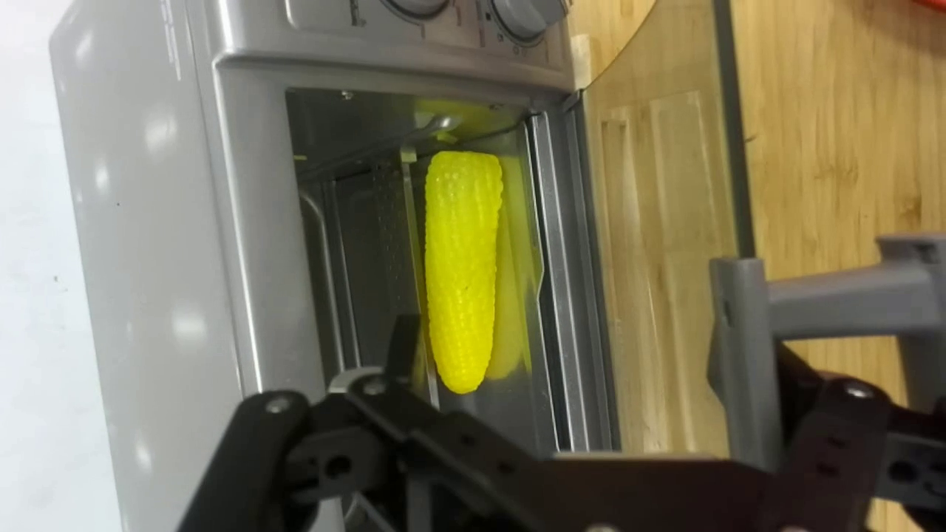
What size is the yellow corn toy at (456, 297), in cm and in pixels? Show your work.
Actual span ≈ 15.8 cm
Edges: (451, 390), (466, 152)
Span in the image = sqrt((466 - 451)^2 + (390 - 152)^2) = 238 px
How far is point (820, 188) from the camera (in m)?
0.282
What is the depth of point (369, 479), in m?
0.115
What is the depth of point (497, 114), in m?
0.287
